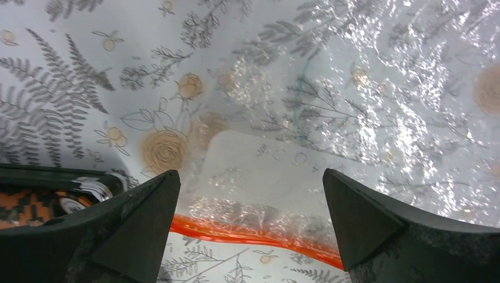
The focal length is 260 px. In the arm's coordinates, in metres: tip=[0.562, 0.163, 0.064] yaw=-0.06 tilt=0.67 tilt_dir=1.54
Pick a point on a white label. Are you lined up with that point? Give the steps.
White label: pixel (265, 171)
Where the gripper would land if it went straight down: (253, 153)
Error right in the picture ≈ 0.009 m
Error up in the picture ≈ -0.015 m
Picture right, in the arm's axes = (cos(yaw), sin(yaw)) = (cos(-0.06), sin(-0.06)) = (0.998, -0.060)
Picture up, in the arm's axes = (-sin(yaw), cos(yaw)) = (0.060, 0.998)
Move = error right * picture right + error up * picture up = 0.009 * (0.998, -0.060) + (-0.015) * (0.060, 0.998) = (0.008, -0.016) m
Goal = tip + move = (0.562, 0.163) + (0.008, -0.016) = (0.570, 0.147) m
Length of the move = sqrt(0.008^2 + (-0.016)^2) = 0.018 m
Lined up (within 0.02 m)? 0.018 < 0.02, so yes
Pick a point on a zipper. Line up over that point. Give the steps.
Zipper: pixel (247, 233)
Where the gripper would land if it went straight down: (253, 153)
Error right in the picture ≈ -0.005 m
Error up in the picture ≈ -0.070 m
Picture right, in the arm's axes = (cos(yaw), sin(yaw)) = (cos(-0.06), sin(-0.06)) = (0.998, -0.060)
Picture up, in the arm's axes = (-sin(yaw), cos(yaw)) = (0.060, 0.998)
Move = error right * picture right + error up * picture up = -0.005 * (0.998, -0.060) + (-0.070) * (0.060, 0.998) = (-0.009, -0.070) m
Goal = tip + move = (0.562, 0.163) + (-0.009, -0.070) = (0.553, 0.093) m
Length of the move = sqrt((-0.009)^2 + (-0.070)^2) = 0.071 m
Already lined up (within 0.02 m)? 0.071 >= 0.02, so no
